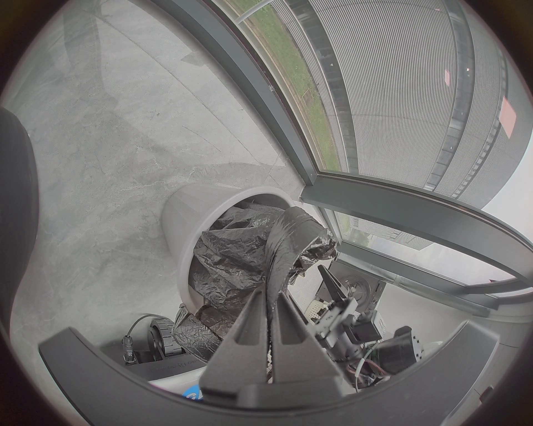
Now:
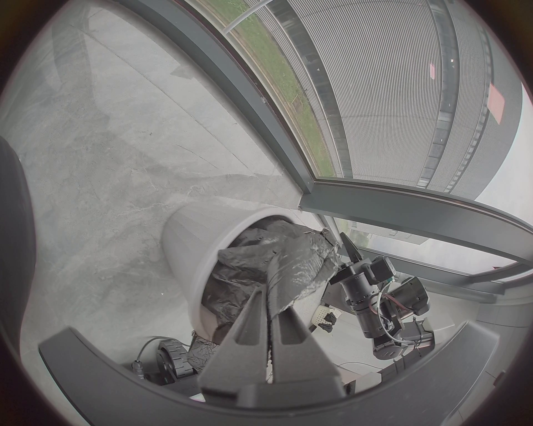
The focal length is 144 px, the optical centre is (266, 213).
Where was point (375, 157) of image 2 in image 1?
[380, 155]
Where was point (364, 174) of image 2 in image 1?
[370, 172]
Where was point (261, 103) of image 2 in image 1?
[268, 91]
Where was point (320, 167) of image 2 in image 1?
[325, 160]
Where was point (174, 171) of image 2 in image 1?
[178, 152]
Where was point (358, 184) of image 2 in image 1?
[363, 180]
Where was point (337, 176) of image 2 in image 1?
[342, 170]
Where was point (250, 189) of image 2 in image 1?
[252, 176]
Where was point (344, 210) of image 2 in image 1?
[345, 205]
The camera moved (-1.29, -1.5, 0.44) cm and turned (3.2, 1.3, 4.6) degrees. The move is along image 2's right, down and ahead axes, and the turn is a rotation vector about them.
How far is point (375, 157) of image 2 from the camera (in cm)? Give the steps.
Same point in image 1: (380, 155)
Lens distortion: too large to triangulate
Depth by eye ≈ 41.4 cm
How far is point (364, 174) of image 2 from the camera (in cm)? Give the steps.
Same point in image 1: (370, 172)
Lens distortion: too large to triangulate
Depth by eye ≈ 52.1 cm
